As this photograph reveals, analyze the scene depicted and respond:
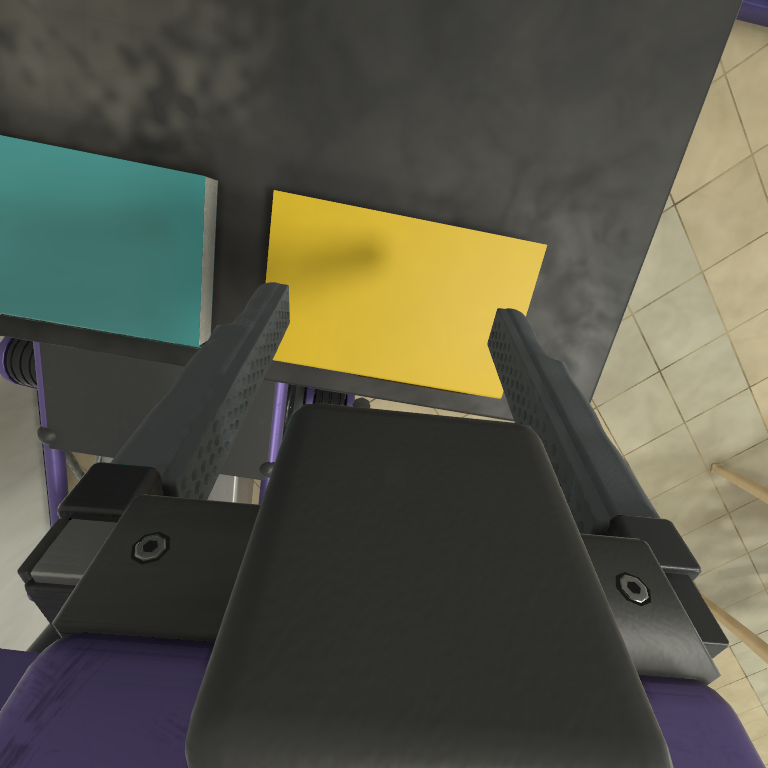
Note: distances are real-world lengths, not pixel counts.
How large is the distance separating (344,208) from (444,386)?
13.8cm

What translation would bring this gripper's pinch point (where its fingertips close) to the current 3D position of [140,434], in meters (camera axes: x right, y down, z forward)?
(-0.054, 0.038, -0.080)

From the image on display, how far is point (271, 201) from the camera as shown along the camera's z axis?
11.05 inches

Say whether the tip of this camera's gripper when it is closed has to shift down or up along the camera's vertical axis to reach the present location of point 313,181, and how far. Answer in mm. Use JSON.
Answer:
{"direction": "up", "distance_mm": 107}

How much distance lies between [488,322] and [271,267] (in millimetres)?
151

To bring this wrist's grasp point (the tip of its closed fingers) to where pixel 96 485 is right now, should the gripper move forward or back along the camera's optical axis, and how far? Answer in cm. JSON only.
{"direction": "back", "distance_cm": 9.4}

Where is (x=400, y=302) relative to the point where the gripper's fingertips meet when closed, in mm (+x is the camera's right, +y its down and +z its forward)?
(8, -28, 116)

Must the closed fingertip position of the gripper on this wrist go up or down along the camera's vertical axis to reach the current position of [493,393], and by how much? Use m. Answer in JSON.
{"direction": "down", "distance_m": 0.034}

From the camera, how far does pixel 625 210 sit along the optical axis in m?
0.285

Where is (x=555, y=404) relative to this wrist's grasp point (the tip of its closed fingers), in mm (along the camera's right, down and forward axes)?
(43, 33, -55)

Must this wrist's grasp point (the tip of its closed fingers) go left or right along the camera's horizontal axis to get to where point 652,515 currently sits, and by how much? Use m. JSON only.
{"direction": "right", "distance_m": 0.051}

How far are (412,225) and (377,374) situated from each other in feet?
0.338

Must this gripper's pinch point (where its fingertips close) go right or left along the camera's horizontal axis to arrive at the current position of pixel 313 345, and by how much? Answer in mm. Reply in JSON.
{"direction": "left", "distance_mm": 53}

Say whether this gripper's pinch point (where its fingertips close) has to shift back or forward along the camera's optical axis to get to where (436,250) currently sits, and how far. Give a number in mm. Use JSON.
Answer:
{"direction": "forward", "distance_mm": 105}

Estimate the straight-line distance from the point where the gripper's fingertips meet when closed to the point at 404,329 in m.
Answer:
0.123

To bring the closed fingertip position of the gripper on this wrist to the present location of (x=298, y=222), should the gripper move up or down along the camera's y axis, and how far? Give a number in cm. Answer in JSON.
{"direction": "up", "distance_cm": 7.5}

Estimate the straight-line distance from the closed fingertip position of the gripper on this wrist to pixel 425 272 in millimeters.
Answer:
122

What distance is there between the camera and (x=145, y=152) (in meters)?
0.270

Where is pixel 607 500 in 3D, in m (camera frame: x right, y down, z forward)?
(0.046, 0.024, 0.085)

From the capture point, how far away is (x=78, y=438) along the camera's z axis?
0.569 meters
